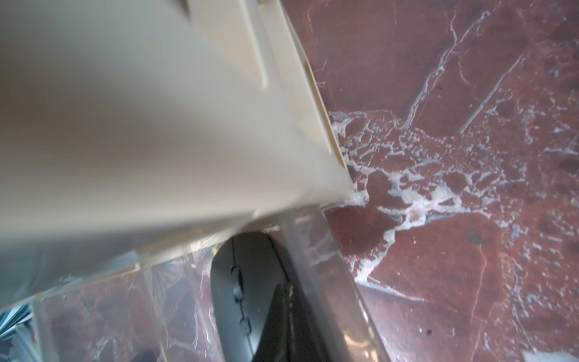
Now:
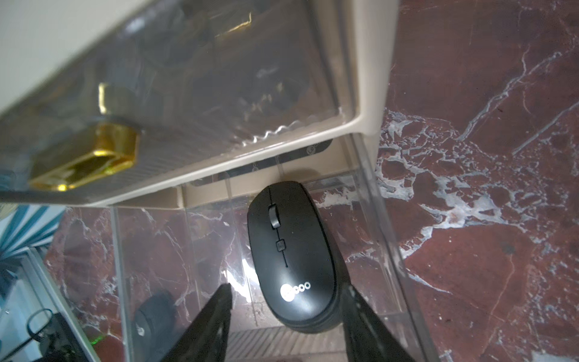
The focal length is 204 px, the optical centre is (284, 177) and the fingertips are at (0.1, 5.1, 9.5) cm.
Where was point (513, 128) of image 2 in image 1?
[455, 104]
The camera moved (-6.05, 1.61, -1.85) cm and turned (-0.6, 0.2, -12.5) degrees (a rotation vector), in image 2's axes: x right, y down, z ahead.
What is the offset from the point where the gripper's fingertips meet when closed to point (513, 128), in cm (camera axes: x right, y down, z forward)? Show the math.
Match in image 1: (455, 104)
Lens distortion: small
Corrected for the turn = (455, 104) rotated by (0.6, -0.2, 12.5) degrees = (466, 141)
Parallax in x = 466 - 513 = -47 px
Pixels from centre = 466 - 284 = 182 px
Depth = (focal length * move right - pixels from centre * move ahead) / parallax = (204 * (-6.05) - 182 * (-1.85)) / (-47) = (-1234.2 - (-336.7)) / (-47) = -897.5 / (-47) = 19.1 cm
Right of the camera: about 21.6 cm
Down from the camera: about -4.3 cm
Offset = (right, down, depth) - fingertips = (21.6, -4.3, 19.1) - (0.1, 5.1, 9.5) = (21.5, -9.4, 9.6) cm
Between the fingers? no
